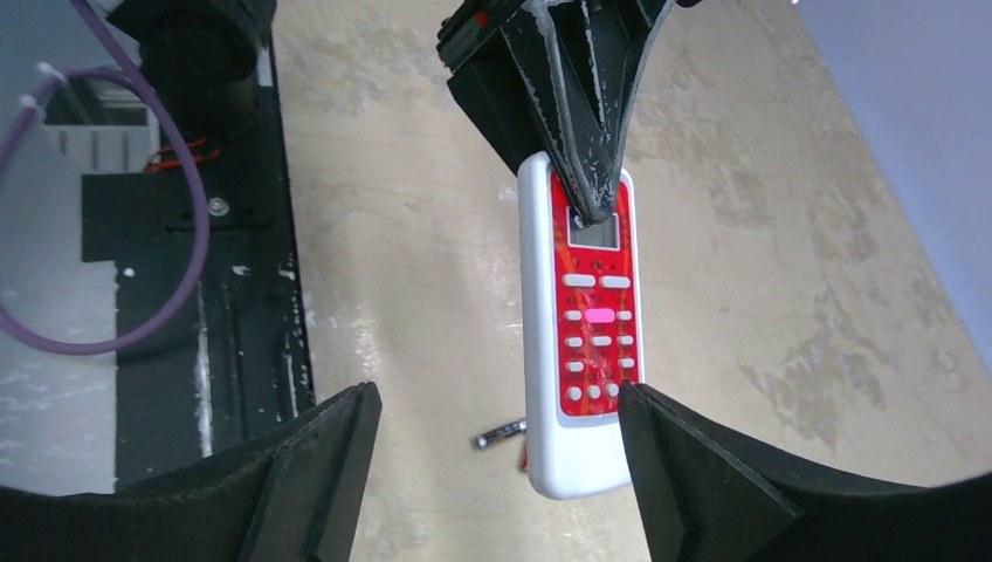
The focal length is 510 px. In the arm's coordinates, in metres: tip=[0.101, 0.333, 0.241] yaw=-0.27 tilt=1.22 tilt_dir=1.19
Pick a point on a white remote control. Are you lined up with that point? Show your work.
White remote control: at (584, 356)
Going straight down, the gripper lands at: (407, 447)
Gap right in the image: about 0.042 m
Gap up in the image: about 0.017 m
Image right, in the arm's axes = (cos(yaw), sin(yaw)) = (cos(-0.27), sin(-0.27)) = (0.964, -0.267)
Image up, in the arm's axes = (-sin(yaw), cos(yaw)) = (0.267, 0.964)
Move = gap right * image right + gap up * image up = 0.042 * (0.964, -0.267) + 0.017 * (0.267, 0.964) = (0.045, 0.005) m
Goal = tip + move = (0.101, 0.333) + (0.045, 0.005) = (0.146, 0.338) m
Length of the move = sqrt(0.045^2 + 0.005^2) = 0.045 m
Lined up (within 0.02 m)? 0.045 >= 0.02, so no
